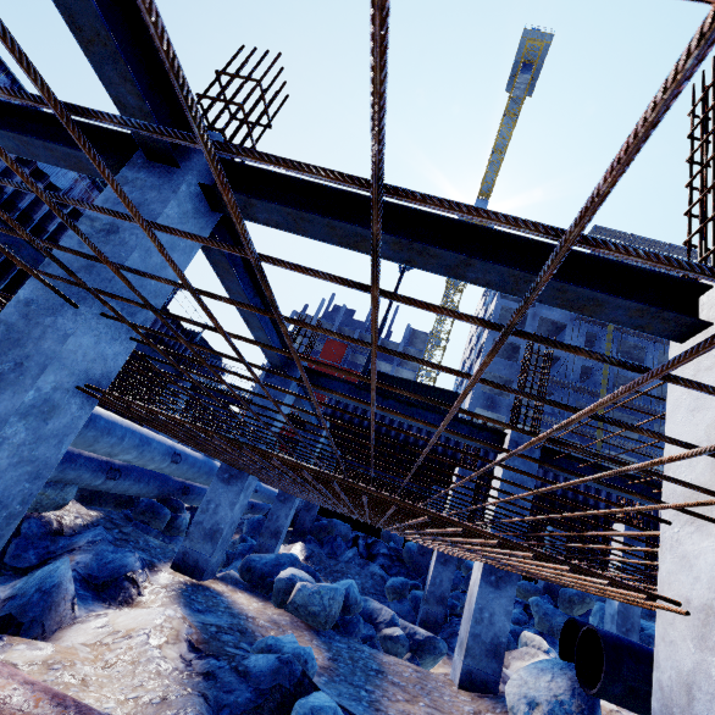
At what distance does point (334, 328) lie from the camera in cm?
6796

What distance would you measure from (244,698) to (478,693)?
14.0ft

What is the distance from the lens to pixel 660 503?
2.33 m

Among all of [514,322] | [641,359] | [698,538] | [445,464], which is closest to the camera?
[514,322]

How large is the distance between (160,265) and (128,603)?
497 centimetres

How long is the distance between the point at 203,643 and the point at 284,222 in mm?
4528

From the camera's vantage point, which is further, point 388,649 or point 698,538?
point 388,649

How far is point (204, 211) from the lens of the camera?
3805 mm

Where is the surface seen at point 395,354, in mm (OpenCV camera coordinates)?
(181, -16, 1795)

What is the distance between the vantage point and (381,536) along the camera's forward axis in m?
17.6

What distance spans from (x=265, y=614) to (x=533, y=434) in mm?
5882

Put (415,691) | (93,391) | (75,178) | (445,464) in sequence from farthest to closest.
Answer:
1. (445,464)
2. (75,178)
3. (415,691)
4. (93,391)

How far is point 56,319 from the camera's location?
9.55 ft

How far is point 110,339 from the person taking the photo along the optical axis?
10.5ft

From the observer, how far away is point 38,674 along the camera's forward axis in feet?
10.5

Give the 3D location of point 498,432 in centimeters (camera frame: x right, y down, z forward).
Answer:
(282, 148, 766)

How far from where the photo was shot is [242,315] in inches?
237

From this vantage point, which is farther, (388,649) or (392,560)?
(392,560)

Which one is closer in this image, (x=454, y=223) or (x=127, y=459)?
(x=454, y=223)

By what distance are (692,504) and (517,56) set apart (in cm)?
5843

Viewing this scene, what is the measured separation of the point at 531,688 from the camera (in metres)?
4.64

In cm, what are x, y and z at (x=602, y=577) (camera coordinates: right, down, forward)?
(157, 141, 243)

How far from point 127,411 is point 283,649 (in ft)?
9.37
